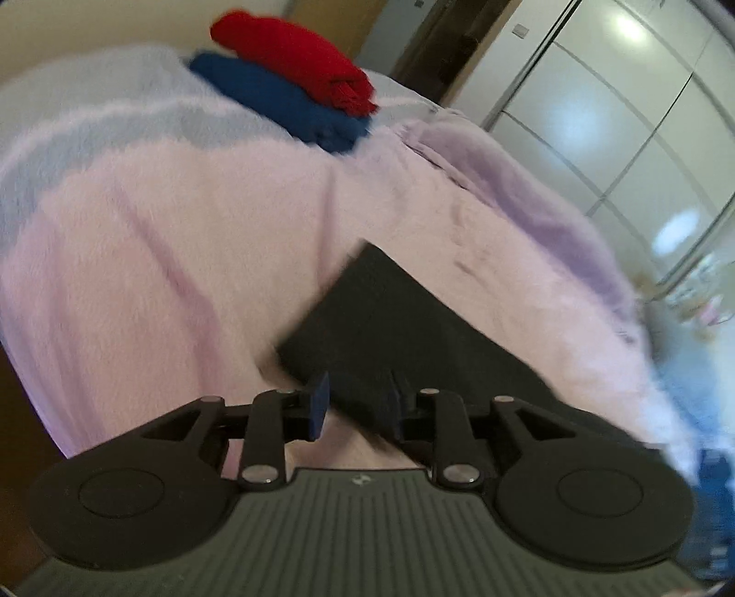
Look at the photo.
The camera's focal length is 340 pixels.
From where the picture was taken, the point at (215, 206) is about 21.3 cm away.
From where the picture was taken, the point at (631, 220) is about 163.3 cm away.
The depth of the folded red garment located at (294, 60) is 35.9 cm.
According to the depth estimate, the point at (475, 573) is 3.4 cm from the camera.
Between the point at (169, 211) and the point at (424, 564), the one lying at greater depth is the point at (169, 211).
